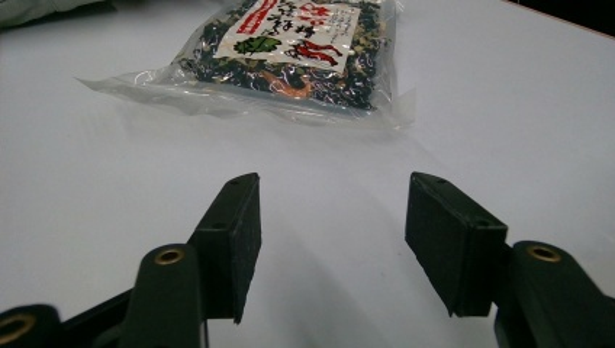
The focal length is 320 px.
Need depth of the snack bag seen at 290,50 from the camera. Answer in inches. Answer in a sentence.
The depth of the snack bag seen at 290,50 is 9.5 inches.
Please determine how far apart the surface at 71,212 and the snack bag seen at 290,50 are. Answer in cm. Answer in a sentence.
A string stretched from the surface at 71,212 to the snack bag seen at 290,50 would measure 17.7 centimeters.
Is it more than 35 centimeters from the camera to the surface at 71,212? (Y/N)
N
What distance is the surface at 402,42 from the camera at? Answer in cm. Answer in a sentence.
Looking through the camera, the surface at 402,42 is about 29.8 centimeters away.
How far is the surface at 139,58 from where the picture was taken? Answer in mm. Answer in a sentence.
In camera coordinates, the surface at 139,58 has a depth of 263 millimeters.
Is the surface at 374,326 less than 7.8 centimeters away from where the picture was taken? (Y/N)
N
